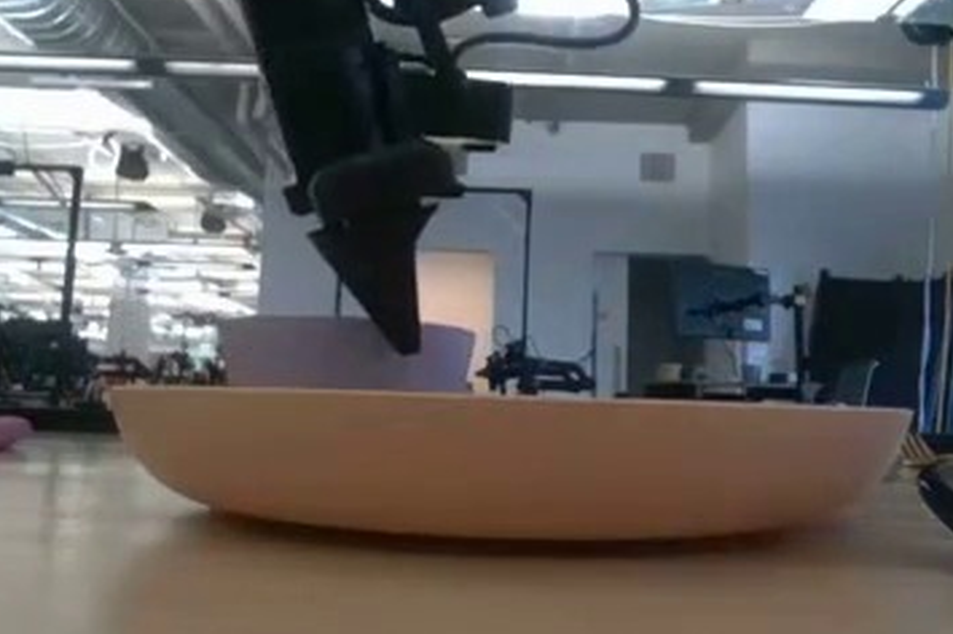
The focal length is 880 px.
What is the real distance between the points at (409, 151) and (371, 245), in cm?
8.8
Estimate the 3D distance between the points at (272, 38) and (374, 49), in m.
0.045
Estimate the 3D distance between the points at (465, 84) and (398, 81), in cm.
3.2
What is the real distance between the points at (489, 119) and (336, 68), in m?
0.075
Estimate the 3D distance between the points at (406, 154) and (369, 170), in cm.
1.6
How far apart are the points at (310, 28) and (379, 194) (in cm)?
10.0
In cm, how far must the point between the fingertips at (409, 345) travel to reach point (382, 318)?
2.5
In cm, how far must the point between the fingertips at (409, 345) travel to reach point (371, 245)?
5.8
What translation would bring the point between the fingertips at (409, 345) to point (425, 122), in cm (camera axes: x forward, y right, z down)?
-3.8, 1.2, -10.5
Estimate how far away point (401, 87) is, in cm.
40.3
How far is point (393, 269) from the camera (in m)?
0.424
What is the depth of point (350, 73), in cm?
39.5
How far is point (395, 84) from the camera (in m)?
0.402
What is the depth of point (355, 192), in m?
0.338
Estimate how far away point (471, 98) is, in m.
0.415
